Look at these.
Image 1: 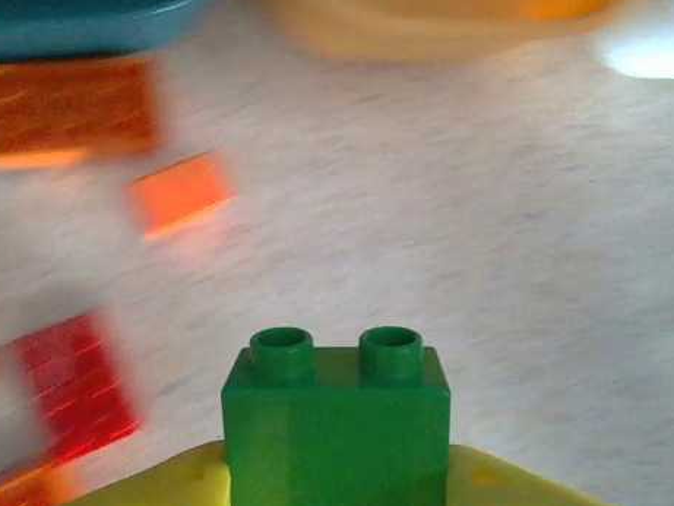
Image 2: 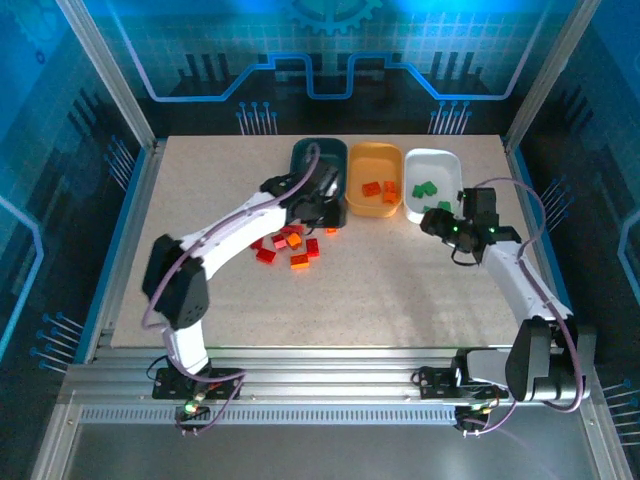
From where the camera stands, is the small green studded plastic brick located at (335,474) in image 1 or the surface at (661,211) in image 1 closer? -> Closer: the small green studded plastic brick located at (335,474) in image 1
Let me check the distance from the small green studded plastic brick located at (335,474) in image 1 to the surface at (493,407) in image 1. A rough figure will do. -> About 214 millimeters, straight-line.
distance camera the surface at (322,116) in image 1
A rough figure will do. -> Somewhere near 251 millimeters.
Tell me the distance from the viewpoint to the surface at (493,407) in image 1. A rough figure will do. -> 275 millimeters or so.
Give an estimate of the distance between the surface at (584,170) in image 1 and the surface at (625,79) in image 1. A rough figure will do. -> It's about 57 millimeters.
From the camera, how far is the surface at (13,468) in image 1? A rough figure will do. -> 205 millimeters from the camera.
